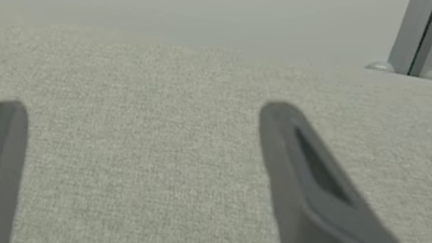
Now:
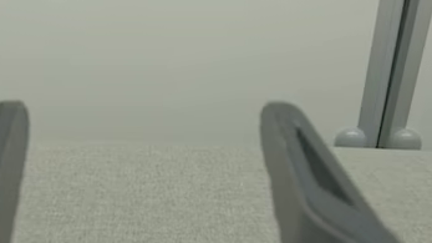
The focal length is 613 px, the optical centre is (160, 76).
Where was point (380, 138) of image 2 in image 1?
[412, 70]
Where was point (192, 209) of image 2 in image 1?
[210, 104]
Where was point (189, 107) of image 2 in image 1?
[214, 17]
